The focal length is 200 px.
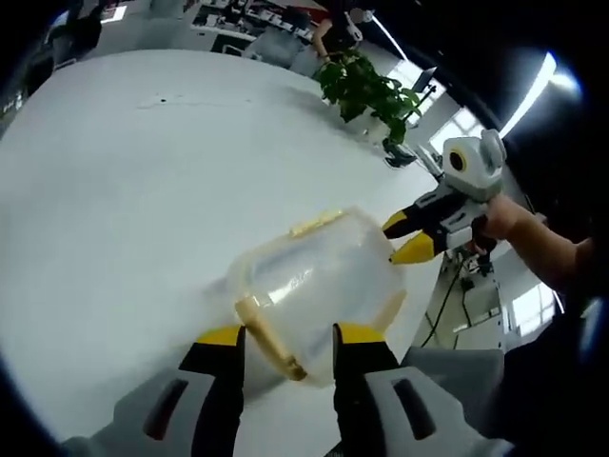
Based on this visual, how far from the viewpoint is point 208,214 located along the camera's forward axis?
205 millimetres

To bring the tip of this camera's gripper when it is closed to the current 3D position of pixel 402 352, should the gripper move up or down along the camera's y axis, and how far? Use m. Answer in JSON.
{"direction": "down", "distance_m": 0.133}

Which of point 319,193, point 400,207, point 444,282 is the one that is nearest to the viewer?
point 319,193

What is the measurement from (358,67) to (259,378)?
0.725 metres

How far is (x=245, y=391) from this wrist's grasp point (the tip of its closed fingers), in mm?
98

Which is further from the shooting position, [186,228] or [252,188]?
[252,188]

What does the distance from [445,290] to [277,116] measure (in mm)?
2918

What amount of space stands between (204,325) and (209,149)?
0.232 m

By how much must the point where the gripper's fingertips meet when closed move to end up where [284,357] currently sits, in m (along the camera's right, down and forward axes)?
(-0.007, 0.030, -0.013)

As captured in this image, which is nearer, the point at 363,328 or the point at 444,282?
the point at 363,328

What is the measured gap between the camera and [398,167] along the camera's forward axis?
0.688 m

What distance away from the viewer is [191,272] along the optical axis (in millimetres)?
164

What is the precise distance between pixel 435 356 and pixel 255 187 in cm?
37.2

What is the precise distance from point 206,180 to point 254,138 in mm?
142

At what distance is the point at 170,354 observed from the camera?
0.382 ft

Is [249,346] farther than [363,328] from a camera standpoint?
Yes

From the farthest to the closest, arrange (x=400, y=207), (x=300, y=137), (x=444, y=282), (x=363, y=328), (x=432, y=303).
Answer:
(x=444, y=282) → (x=432, y=303) → (x=400, y=207) → (x=300, y=137) → (x=363, y=328)

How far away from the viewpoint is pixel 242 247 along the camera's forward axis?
0.206 metres

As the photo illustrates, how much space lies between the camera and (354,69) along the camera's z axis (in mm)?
445

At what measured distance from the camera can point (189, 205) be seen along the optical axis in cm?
19.7

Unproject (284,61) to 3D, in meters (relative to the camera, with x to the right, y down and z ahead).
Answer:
(-0.156, -1.741, 1.521)

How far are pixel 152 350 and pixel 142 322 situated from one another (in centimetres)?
2.5

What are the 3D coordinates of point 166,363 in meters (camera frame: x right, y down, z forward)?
(-0.107, 0.106, 0.110)

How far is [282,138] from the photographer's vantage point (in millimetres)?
365

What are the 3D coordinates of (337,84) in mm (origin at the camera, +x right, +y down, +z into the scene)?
(123, -477, 520)

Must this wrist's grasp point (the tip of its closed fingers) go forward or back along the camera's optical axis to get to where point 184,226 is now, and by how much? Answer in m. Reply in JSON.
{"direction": "forward", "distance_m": 0.058}

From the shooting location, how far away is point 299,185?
1.016 feet
